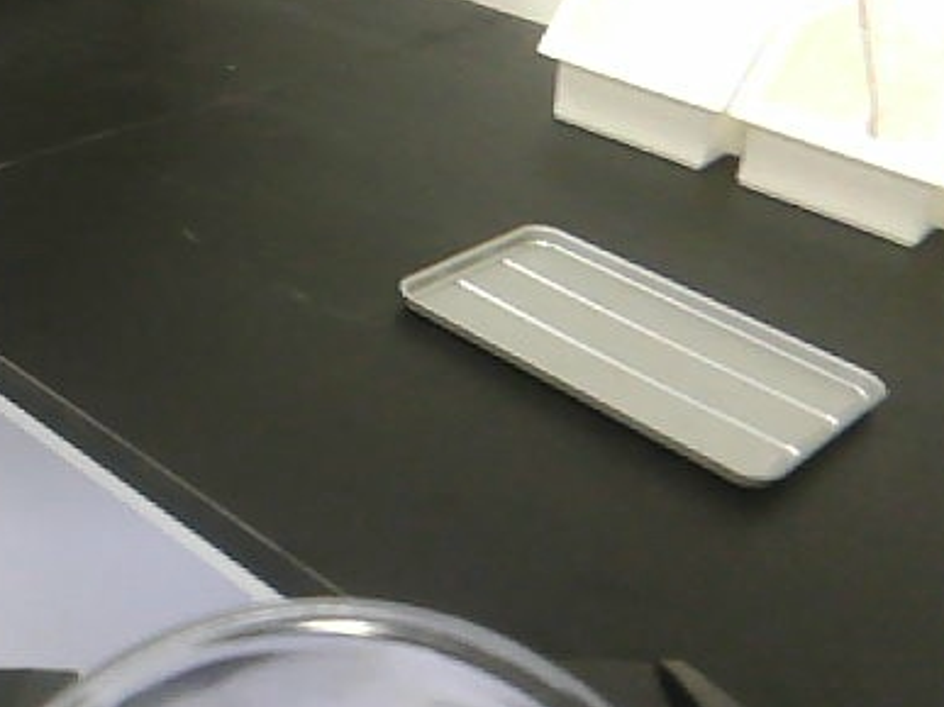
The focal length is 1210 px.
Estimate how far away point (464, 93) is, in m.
1.000
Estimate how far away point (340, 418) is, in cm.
60.7
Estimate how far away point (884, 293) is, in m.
0.762
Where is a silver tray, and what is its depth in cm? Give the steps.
Position in the image: (725, 388)
Opposite edges: (444, 260), (829, 439)
Size in the image = sqrt((829 - 444)^2 + (439 - 260)^2) = 425 px
True size ≈ 23.9 cm
Distance = focal length * true size / size in the image = 1210 * 23.9 / 425 = 68.0 cm
